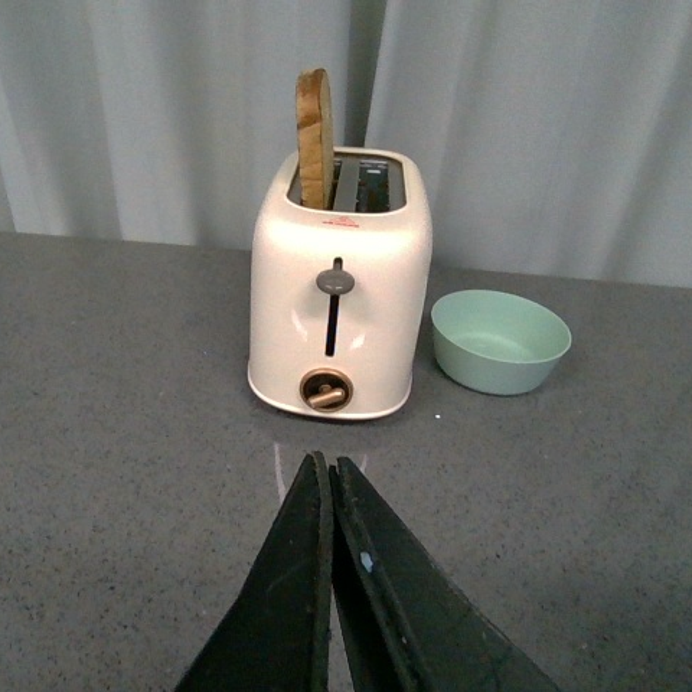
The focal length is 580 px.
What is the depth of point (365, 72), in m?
0.589
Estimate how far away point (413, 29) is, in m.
0.548
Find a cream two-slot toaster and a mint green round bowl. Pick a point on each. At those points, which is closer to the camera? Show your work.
Cream two-slot toaster: at (338, 273), depth: about 35.7 cm
Mint green round bowl: at (500, 342), depth: about 55.2 cm
Compare the depths: 35.7 < 55.2
Closer to the camera: cream two-slot toaster
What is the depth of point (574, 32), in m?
0.540
